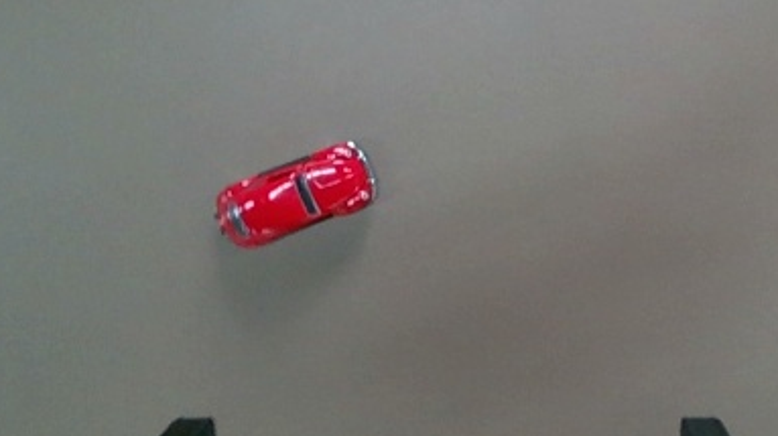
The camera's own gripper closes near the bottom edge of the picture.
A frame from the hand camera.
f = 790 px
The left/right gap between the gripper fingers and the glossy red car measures 124mm to the left.
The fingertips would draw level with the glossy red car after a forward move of 357mm.
